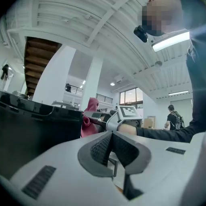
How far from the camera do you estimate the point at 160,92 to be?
2.579 metres

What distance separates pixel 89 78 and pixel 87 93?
0.972ft

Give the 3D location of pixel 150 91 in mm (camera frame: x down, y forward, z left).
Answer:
(-686, 3042, -2956)

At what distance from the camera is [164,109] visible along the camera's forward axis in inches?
127.95

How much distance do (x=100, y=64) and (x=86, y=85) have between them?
0.629m

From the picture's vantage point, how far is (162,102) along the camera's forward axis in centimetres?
351.8

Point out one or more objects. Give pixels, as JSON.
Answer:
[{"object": "person", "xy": [173, 118]}, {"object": "pink cloth", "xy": [88, 130]}]

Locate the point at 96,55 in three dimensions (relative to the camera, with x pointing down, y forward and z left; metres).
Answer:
(-1.131, 1.231, 0.188)

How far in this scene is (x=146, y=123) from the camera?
13.483 ft

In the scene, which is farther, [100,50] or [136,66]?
[136,66]

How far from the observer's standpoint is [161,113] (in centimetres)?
342.0

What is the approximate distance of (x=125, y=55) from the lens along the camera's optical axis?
4.722 feet

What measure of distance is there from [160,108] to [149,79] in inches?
127.17

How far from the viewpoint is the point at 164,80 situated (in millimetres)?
1845

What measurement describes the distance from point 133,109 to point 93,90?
0.995 meters

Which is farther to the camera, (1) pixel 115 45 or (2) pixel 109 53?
(2) pixel 109 53

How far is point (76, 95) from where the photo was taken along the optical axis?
636.7 centimetres

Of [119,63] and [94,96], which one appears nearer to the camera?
[94,96]
